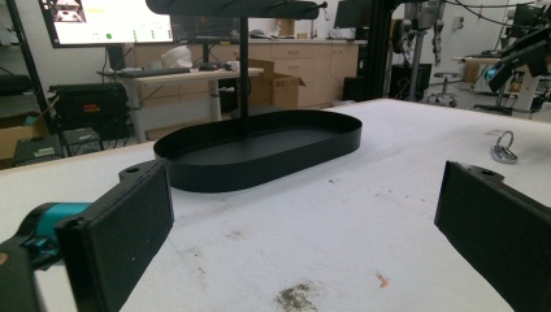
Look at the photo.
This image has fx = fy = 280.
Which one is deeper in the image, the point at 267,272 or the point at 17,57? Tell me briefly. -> Probably the point at 17,57.
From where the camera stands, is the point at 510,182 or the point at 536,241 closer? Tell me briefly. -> Should be the point at 536,241.
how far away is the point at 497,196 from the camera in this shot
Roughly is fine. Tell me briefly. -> Estimated at 70 mm.
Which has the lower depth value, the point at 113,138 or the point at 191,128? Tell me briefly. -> the point at 191,128
